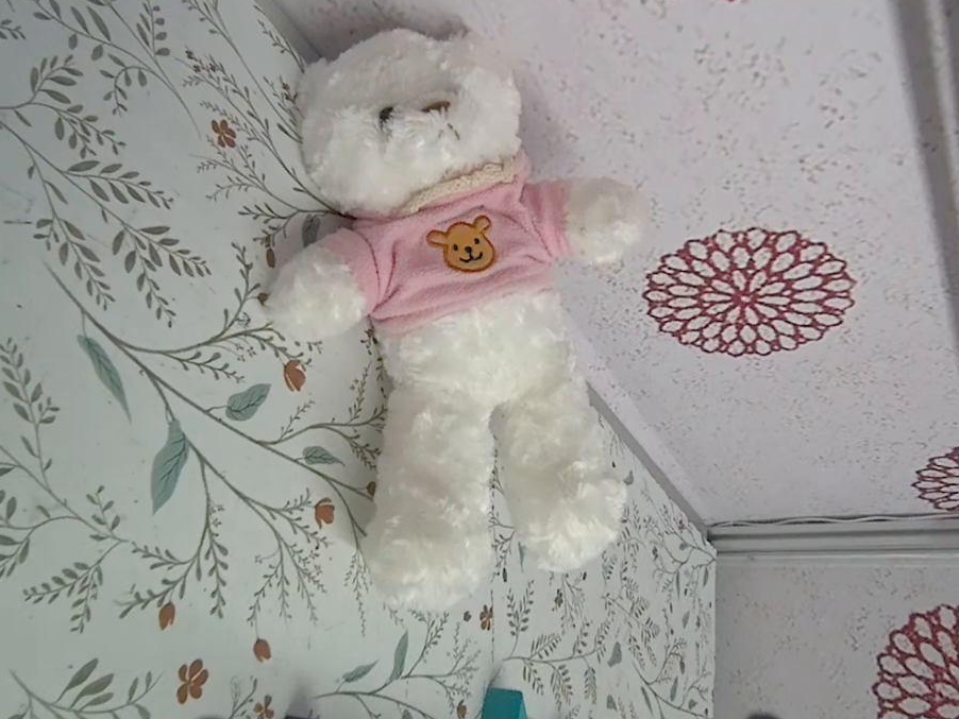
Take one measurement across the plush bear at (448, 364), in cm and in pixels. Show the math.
Physical size ≈ 29.4 cm
Opposite edges: (430, 607), (474, 42)
Size in the image = √((474 − 430)² + (607 − 42)²) = 567 px
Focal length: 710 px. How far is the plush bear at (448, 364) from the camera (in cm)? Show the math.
Depth = focal length × physical size ÷ size in the image = 710 × 29.4 ÷ 567 = 36.8 cm
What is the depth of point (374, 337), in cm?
44.1
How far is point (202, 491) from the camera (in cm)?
33.3
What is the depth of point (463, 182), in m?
0.40
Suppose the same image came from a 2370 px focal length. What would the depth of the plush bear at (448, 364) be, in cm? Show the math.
Depth = focal length × physical size ÷ size in the image = 2370 × 29.4 ÷ 567 = 122.9 cm
